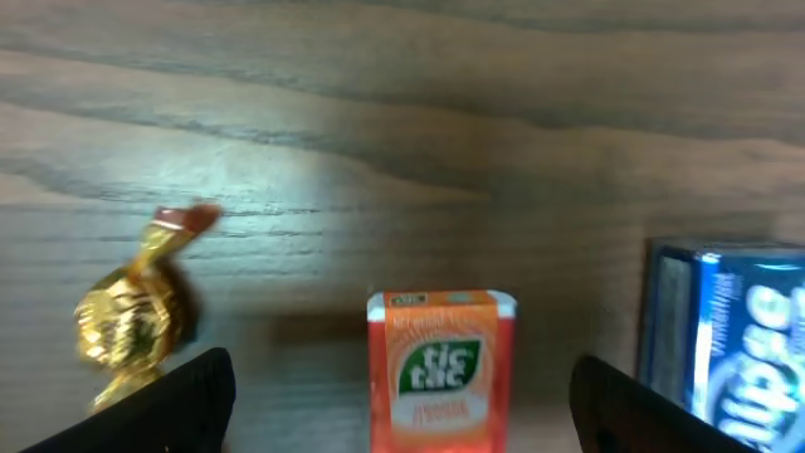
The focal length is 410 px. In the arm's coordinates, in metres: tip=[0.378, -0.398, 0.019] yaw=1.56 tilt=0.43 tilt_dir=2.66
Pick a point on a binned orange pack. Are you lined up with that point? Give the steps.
Binned orange pack: pixel (440, 332)
Where the gripper would land: (391, 367)
Error right in the picture ≈ 0.012 m
Error up in the picture ≈ 0.008 m
Picture right, in the arm's axes = (cos(yaw), sin(yaw)) = (cos(1.56), sin(1.56)) = (0.011, 1.000)
Picture up, in the arm's axes = (-sin(yaw), cos(yaw)) = (-1.000, 0.011)
Move = error right · picture right + error up · picture up = 0.012 · (0.011, 1.000) + 0.008 · (-1.000, 0.011) = (-0.008, 0.012) m
New position = tip + move = (0.378, -0.398) + (-0.008, 0.012) = (0.370, -0.386) m
Length of the move = √((-0.008)² + 0.012²) = 0.014 m
Lined up (within 0.02 m)? 0.014 < 0.02, so yes
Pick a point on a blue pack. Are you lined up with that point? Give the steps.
Blue pack: pixel (722, 332)
Where the gripper would land: (391, 367)
Error right in the picture ≈ 0.084 m
Error up in the picture ≈ 0.009 m
Picture right, in the arm's axes = (cos(yaw), sin(yaw)) = (cos(1.56), sin(1.56)) = (0.011, 1.000)
Picture up, in the arm's axes = (-sin(yaw), cos(yaw)) = (-1.000, 0.011)
Move = error right · picture right + error up · picture up = 0.084 · (0.011, 1.000) + 0.009 · (-1.000, 0.011) = (-0.008, 0.084) m
New position = tip + move = (0.378, -0.398) + (-0.008, 0.084) = (0.370, -0.314) m
Length of the move = √((-0.008)² + 0.084²) = 0.084 m
Lined up (within 0.02 m)? 0.084 ≥ 0.02, so no
